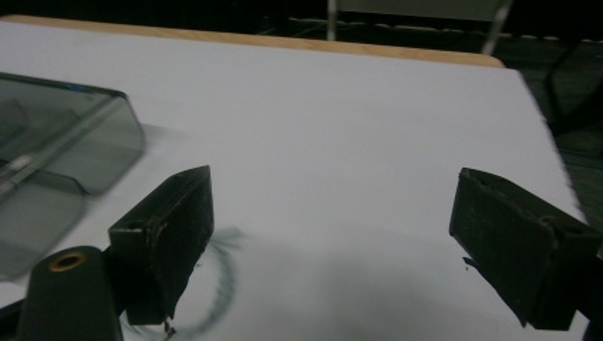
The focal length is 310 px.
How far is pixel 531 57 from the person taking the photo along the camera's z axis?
1.665 m

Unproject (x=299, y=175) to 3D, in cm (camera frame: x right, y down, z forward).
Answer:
(-0.1, 0.4, 21.6)

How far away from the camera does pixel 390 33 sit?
1783 millimetres

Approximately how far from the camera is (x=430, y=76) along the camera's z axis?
308 mm

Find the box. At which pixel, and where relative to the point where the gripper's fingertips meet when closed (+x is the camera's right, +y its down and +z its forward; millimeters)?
(57, 149), offset (-150, -18, 66)

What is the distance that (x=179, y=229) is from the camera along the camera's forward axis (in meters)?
0.073

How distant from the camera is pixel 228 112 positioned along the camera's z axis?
0.272m

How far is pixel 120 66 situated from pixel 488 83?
39.0 centimetres

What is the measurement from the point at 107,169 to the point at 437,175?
22.8cm

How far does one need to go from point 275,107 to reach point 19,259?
7.93 inches

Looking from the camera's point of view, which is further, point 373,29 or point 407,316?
point 373,29

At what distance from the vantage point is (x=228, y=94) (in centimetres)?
29.5

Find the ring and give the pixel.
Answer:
(216, 284)

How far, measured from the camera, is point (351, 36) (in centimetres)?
176.5

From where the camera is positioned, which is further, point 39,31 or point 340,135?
point 39,31

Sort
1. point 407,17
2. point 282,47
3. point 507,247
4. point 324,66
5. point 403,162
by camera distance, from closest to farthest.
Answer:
point 507,247 < point 403,162 < point 324,66 < point 282,47 < point 407,17

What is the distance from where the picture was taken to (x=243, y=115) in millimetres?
269

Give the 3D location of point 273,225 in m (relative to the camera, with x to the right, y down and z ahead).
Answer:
(-0.016, 0.033, 0.186)

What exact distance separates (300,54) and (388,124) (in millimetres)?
152
